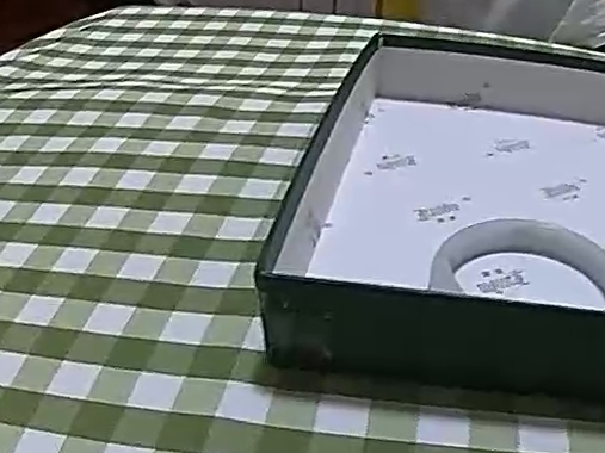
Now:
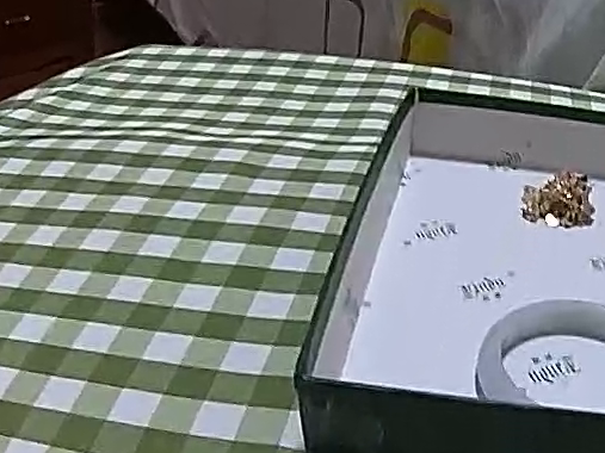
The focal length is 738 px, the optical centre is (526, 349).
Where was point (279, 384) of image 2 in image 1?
[244, 295]
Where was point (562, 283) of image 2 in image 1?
[515, 207]
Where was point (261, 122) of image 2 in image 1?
[235, 72]
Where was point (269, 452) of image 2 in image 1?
[231, 353]
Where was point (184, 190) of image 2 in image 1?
[159, 131]
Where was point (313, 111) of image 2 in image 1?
[285, 61]
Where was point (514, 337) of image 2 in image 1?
[466, 254]
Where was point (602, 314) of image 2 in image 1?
[552, 233]
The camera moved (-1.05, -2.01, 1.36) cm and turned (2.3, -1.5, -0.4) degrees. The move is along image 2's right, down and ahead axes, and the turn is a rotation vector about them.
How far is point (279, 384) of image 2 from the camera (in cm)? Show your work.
Match in image 1: (244, 295)
Lens distortion: too large to triangulate
Depth by eye ~ 22.1 cm
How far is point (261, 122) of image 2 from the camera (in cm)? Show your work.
Match in image 1: (235, 72)
Lens distortion: too large to triangulate
Depth by eye ~ 39.9 cm
